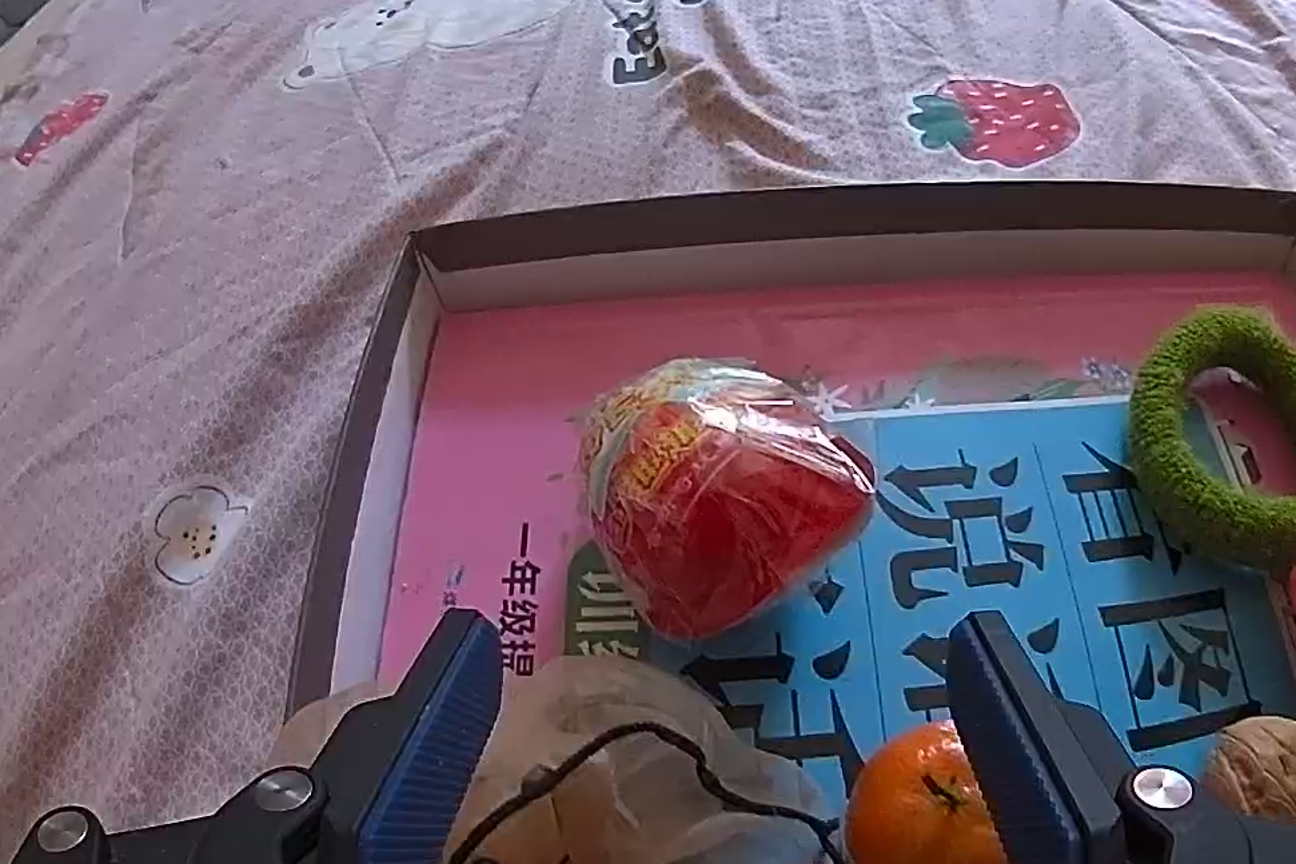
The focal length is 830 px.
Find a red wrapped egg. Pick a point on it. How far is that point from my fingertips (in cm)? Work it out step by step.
Where the fingertips would meet: pixel (730, 625), depth ≈ 13.1 cm
Red wrapped egg: pixel (730, 508), depth ≈ 14.8 cm
Forward = object depth − fingertip depth = 14.8 − 13.1 = 1.7 cm
Right of the fingertips ≈ 0.0 cm
Down from the fingertips ≈ -1.7 cm
Straight-line distance = √(forward² + right² + down²) = √(1.7² + 0.0² + (-1.7)²) = 2.4 cm
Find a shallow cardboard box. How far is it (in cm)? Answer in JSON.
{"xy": [878, 214], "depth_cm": 23.7}
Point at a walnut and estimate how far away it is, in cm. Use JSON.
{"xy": [1272, 771], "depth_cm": 12.9}
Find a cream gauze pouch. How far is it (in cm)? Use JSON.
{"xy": [613, 855], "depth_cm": 13.1}
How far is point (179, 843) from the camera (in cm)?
6.5
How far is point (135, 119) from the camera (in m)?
0.326
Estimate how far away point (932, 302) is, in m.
0.240
